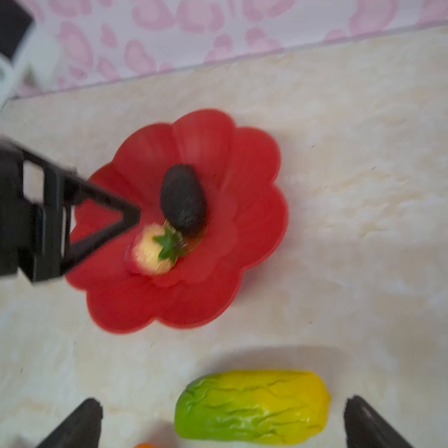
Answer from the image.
my fingertips and the dark avocado seen at column 183, row 203: how far apart?
(A) 95 cm (B) 23 cm (C) 193 cm (D) 47 cm
Answer: (B) 23 cm
how much do we translate the arm in the plane at right angles to the fingers to target the red scalloped fruit bowl seen at column 232, row 155
(A) right 2 cm, down 3 cm (B) right 2 cm, up 3 cm
Answer: (B) right 2 cm, up 3 cm
Is the strawberry seen at column 158, row 247 left or right of the robot hand?
(A) left (B) right
Answer: (A) left
How far is the strawberry seen at column 158, row 247 beyond where the jaws currently end, along the gripper axis?
(A) 20 cm (B) 11 cm
Answer: (A) 20 cm
